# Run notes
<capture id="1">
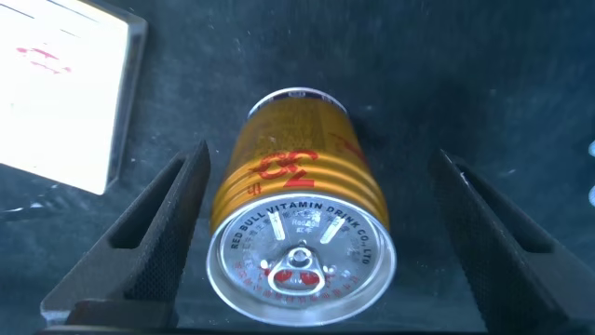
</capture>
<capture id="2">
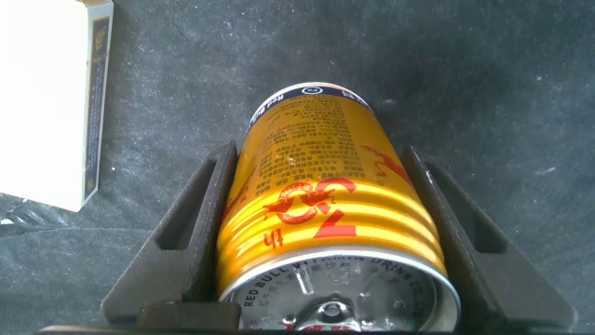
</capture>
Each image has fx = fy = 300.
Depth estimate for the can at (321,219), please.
0.074 metres
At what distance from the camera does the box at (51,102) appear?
0.113 metres
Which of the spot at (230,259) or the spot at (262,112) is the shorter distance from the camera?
The spot at (230,259)
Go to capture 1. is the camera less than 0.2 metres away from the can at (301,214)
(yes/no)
Yes
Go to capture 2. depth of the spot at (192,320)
0.063 metres
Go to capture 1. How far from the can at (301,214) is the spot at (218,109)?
0.094 metres
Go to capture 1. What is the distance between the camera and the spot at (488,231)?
0.085 metres
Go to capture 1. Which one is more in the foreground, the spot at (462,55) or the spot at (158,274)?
The spot at (158,274)
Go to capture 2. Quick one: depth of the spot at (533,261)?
0.194 metres
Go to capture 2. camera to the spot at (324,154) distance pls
0.090 metres
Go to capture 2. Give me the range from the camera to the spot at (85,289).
0.206 metres
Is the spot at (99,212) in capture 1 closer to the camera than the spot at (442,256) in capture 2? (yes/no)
No
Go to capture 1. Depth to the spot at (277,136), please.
0.109 metres
